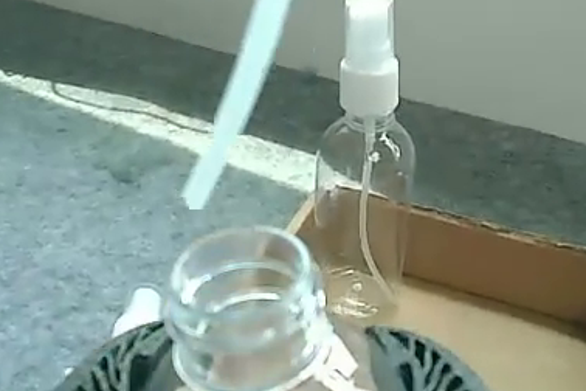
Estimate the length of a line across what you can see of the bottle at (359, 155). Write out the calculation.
Actual size ~ 3.9 cm
Edges: (319, 151), (414, 162)
Size in the image = sqrt((414 - 319)**2 + (162 - 151)**2) = 96 px
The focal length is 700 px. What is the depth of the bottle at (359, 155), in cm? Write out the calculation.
Depth = focal length * actual size / size in the image = 700 * 3.9 / 96 = 28.4 cm
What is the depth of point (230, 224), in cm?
37.7
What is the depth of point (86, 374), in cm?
10.1
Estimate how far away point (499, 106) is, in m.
0.470
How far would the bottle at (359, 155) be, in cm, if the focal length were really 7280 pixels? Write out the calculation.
Depth = focal length * actual size / size in the image = 7280 * 3.9 / 96 = 295.8 cm
